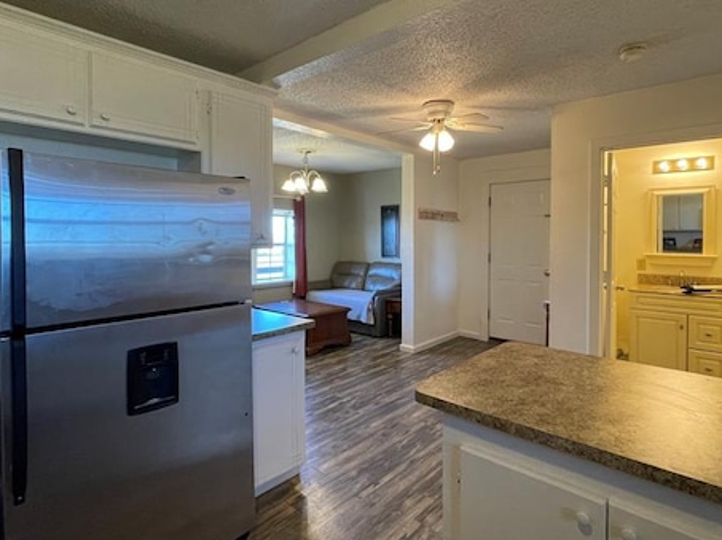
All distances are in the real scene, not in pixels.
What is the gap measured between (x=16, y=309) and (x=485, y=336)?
15.7 ft

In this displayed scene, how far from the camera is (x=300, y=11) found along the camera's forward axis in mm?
1790

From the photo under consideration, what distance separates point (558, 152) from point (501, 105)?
548 mm

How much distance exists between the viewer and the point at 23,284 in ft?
4.45

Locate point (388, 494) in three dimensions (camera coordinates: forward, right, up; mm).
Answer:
(2297, 159, -1185)

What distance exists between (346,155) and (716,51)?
12.9 ft

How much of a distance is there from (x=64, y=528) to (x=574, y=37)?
283 centimetres

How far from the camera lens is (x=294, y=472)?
96.8 inches

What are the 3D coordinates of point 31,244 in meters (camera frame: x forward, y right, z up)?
(1.36, -1.01, 0.09)

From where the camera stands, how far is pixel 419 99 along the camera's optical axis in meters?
2.87

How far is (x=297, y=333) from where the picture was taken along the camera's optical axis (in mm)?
2394

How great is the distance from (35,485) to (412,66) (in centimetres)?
241

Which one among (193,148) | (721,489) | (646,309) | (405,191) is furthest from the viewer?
(405,191)

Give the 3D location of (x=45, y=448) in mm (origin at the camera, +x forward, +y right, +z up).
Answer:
(1446, -990, -557)

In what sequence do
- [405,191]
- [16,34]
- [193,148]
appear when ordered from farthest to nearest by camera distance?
[405,191], [193,148], [16,34]

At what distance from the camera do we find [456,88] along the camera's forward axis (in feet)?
8.57

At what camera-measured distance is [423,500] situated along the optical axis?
2.23m

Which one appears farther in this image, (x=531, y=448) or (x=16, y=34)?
(x=16, y=34)

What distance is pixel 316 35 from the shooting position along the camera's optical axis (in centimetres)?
202

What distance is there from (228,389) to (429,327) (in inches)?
136

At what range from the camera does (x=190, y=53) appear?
7.34ft

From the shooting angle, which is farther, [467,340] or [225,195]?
[467,340]

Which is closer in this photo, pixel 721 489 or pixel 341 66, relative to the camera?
pixel 721 489
